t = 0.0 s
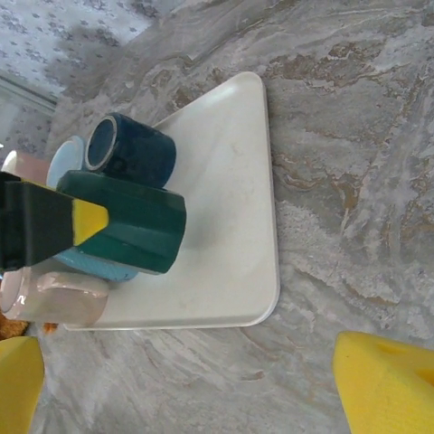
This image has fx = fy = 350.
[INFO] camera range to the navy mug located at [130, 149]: 0.414 m.
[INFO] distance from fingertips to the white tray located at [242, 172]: 0.290 m.
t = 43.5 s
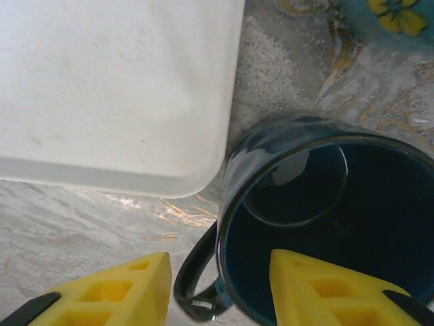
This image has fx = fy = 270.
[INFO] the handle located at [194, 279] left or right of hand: Left.
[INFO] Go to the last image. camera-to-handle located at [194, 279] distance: 0.130 m.
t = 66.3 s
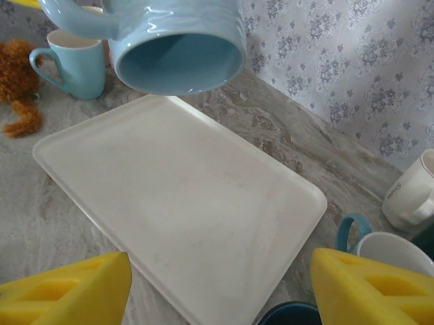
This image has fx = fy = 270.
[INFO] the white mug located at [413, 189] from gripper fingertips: 0.361 m.
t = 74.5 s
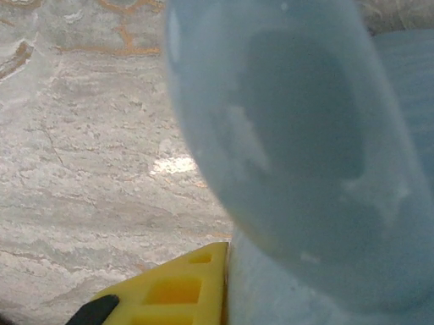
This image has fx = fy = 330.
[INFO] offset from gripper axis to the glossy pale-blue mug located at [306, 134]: Right by 0.014 m; up by 0.036 m.
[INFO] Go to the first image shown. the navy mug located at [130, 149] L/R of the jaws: Left.
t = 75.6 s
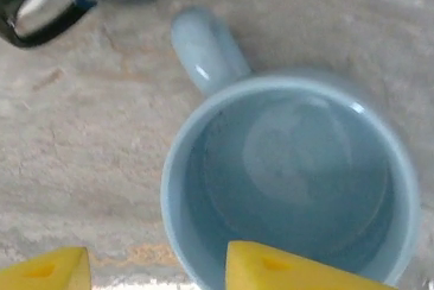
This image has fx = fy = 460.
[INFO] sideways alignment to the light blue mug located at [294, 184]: Right by 0.073 m.
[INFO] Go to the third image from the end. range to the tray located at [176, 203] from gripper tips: 0.280 m.
